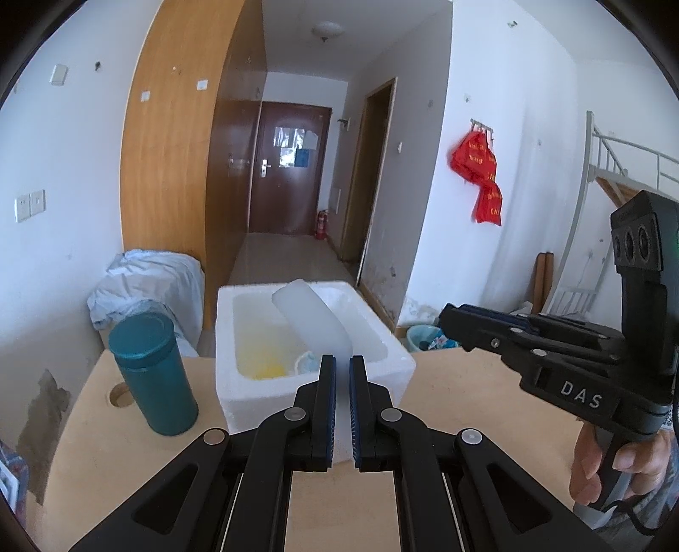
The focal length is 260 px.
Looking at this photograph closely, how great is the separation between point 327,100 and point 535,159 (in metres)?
2.94

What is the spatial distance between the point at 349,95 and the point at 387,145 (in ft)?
6.08

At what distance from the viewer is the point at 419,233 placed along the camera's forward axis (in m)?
1.52

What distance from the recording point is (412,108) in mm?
1472

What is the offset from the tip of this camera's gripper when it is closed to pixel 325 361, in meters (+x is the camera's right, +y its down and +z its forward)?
(-0.007, -0.006, -0.019)

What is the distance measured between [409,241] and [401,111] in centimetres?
107.4

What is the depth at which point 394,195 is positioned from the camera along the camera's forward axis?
1.82 meters

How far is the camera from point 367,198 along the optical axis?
275.8 centimetres

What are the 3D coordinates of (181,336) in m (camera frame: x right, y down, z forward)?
(-0.729, 0.187, 1.026)

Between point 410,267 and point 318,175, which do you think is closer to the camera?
point 410,267

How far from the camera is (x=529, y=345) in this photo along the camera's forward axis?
0.10 m

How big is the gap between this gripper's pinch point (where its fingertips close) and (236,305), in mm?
197

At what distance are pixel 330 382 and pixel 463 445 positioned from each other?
55 millimetres

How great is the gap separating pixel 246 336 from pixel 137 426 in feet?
0.71

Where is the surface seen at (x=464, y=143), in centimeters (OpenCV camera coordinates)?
(71.8, -88.7, 121.7)

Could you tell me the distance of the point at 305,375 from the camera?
0.20 metres

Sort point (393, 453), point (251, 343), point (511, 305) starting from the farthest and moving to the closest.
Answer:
point (511, 305)
point (251, 343)
point (393, 453)

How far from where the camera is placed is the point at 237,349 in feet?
0.71

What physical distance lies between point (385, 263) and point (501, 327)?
189.0 cm

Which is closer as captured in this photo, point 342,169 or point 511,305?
point 511,305

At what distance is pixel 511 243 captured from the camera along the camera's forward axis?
5.594 ft

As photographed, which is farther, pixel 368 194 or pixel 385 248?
pixel 368 194

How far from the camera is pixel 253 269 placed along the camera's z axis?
8.387 feet

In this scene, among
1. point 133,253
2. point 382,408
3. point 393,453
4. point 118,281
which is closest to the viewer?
point 393,453

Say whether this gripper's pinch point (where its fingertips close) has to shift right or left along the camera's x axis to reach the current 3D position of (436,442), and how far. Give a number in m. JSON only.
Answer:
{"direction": "right", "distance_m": 0.031}

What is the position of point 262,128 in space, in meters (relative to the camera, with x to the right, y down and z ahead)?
(-1.101, -2.354, 3.021)

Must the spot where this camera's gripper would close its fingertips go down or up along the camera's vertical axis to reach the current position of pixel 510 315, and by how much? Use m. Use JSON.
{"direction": "up", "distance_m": 0.022}
